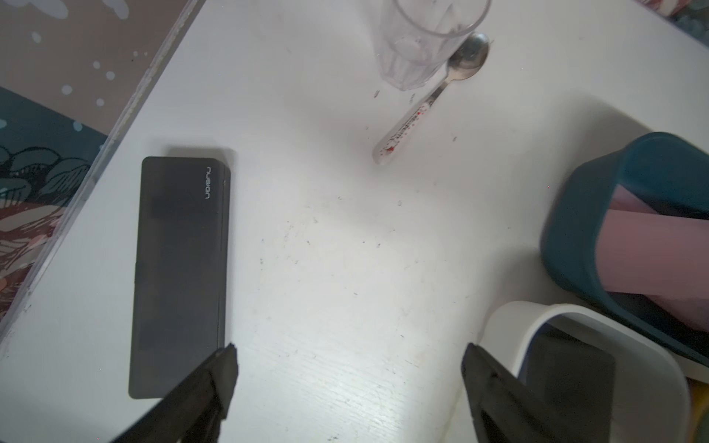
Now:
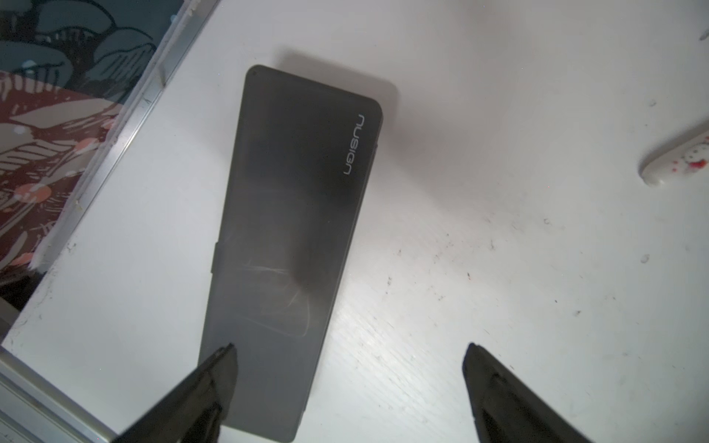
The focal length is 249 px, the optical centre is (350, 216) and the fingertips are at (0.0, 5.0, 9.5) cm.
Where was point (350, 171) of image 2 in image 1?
[209, 196]
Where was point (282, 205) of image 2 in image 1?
[174, 227]
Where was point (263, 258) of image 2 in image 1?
[170, 263]
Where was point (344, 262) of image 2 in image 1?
[226, 254]
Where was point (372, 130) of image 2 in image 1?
[216, 172]
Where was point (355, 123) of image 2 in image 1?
[206, 172]
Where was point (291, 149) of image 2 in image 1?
[173, 194]
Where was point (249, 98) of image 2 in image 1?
[145, 176]
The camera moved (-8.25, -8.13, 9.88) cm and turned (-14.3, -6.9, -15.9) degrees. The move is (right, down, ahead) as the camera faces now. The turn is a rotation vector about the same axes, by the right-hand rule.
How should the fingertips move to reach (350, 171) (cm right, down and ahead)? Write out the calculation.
In image 1: (209, 196)
Lens distortion: small
Without the rotation = (209, 196) rotated by (14.3, 6.9, 15.9) degrees = (257, 99)
Shift in x = 257 - 350 = -93 px
Pixels from centre = 257 - 350 = -93 px
Depth = (focal length · move right - pixels from centre · move ahead) / shift = (249 · (-8.25) - (-93) · 9.88) / (-93) = (-2054.25 - (-918.84)) / (-93) = -1135.41 / (-93) = 12.2 cm
Right of the camera = (x - centre x) · depth / focal length = (350 - 350) · 12.2 / 249 = 0.0 cm
Down from the camera = (y - centre y) · depth / focal length = (171 - 216) · 12.2 / 249 = -2.2 cm
Offset = (right, down, depth) - fingertips = (0.0, -2.2, 12.2) - (0.0, 5.0, 9.5) = (0.0, -7.2, 2.7) cm
Would closing now pinch that exact spot? no
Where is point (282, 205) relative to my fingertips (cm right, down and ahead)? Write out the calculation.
In image 1: (174, 227)
Lens distortion: small
Without the rotation = (174, 227) rotated by (14.3, 6.9, 15.9) degrees = (221, 123)
Shift in y = 123 - 205 = -82 px
Pixels from centre = 123 - 216 = -93 px
Depth = (focal length · move down - pixels from centre · move ahead) / shift = (249 · (-8.13) - (-93) · 9.88) / (-82) = (-2024.37 - (-918.84)) / (-82) = -1105.53 / (-82) = 13.5 cm
Right of the camera = (x - centre x) · depth / focal length = (282 - 350) · 13.5 / 249 = -3.7 cm
Down from the camera = (y - centre y) · depth / focal length = (205 - 216) · 13.5 / 249 = -0.6 cm
Offset = (right, down, depth) - fingertips = (-3.7, -0.6, 13.5) - (0.0, 5.0, 9.5) = (-3.7, -5.6, 4.0) cm
Would closing now pinch that exact spot? no
